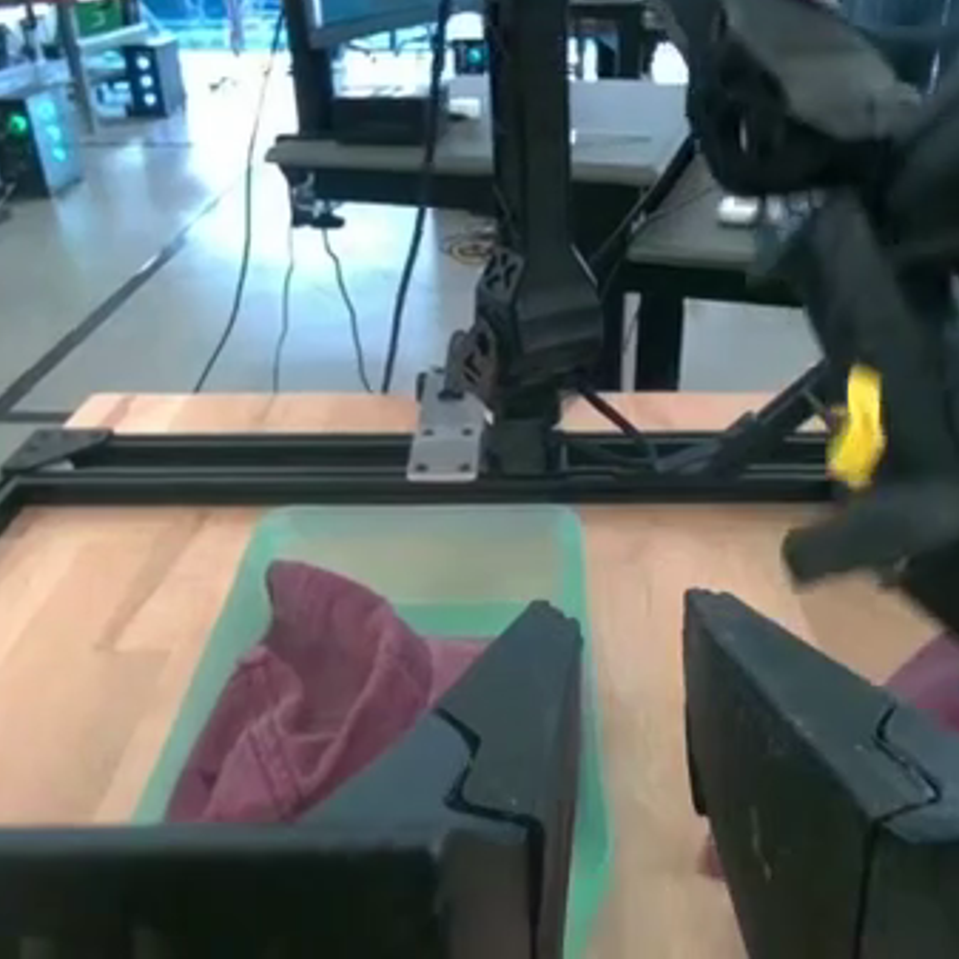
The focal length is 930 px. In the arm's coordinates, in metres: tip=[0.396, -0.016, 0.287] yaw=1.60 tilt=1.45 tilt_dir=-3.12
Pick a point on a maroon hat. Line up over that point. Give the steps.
Maroon hat: at (342, 675)
Spot straight below the gripper: below the image
Offset right in the image ≈ -0.090 m
Offset up in the image ≈ 0.211 m
Image right, in the arm's axes = (cos(yaw), sin(yaw)) = (cos(1.60), sin(1.60)) = (-0.029, 1.000)
Image up, in the arm's axes = (-sin(yaw), cos(yaw)) = (-1.000, -0.029)
Move = offset right * image right + offset up * image up = -0.090 * (-0.029, 1.000) + 0.211 * (-1.000, -0.029) = (-0.208, -0.096) m
Target = tip + move = (0.396, -0.016) + (-0.208, -0.096) = (0.188, -0.112) m
Length of the move = sqrt((-0.208)^2 + (-0.096)^2) = 0.229 m
Lined up to begin with (within 0.02 m)? 0.229 >= 0.02, so no
